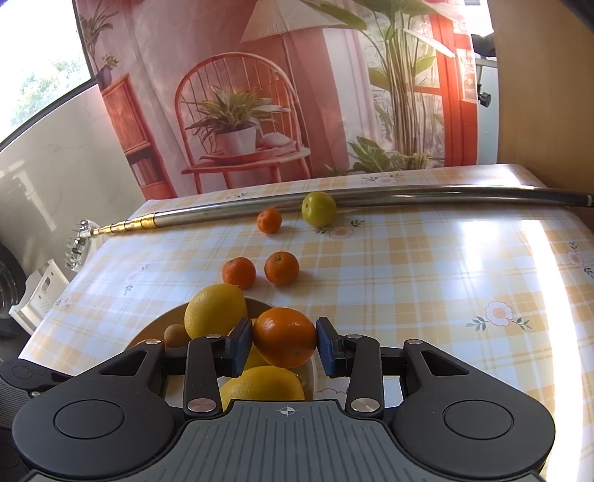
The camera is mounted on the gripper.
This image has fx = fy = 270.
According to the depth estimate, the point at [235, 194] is fifty-four centimetres from the camera.
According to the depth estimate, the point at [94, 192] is one hundred twelve centimetres from the camera.
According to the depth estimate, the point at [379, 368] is seven centimetres from the camera.
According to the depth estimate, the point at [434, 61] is forty-eight centimetres from the camera.
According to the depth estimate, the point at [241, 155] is eighty-three centimetres from the camera.
